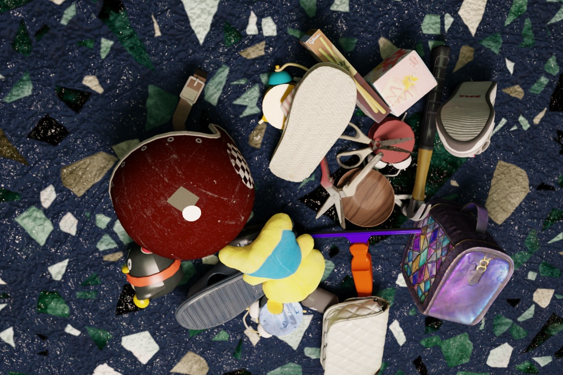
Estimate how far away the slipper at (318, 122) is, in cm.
89.9
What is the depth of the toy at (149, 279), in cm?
92.9
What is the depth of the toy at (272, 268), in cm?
92.5
